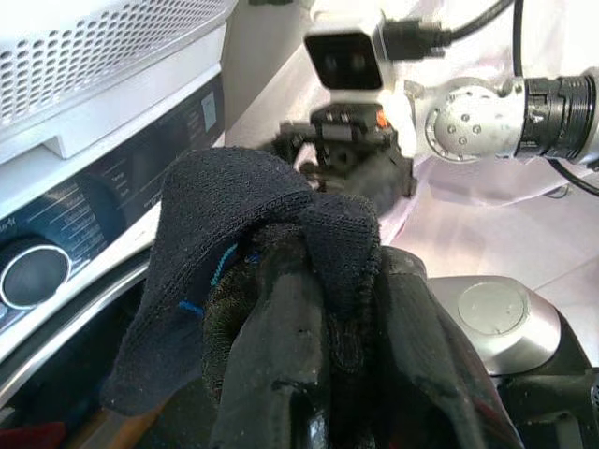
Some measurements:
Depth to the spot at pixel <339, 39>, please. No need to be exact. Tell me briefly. Approximately 20 centimeters.
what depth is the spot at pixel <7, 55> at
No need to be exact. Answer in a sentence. It's 16 centimeters away.
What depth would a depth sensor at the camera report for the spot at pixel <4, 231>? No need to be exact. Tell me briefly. Looks like 25 centimeters.
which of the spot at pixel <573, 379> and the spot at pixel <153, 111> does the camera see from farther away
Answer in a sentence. The spot at pixel <153, 111>, it's more distant.
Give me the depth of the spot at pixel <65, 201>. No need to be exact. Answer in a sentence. It's about 28 centimeters away.
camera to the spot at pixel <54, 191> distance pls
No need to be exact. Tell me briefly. Depth: 27 centimeters.
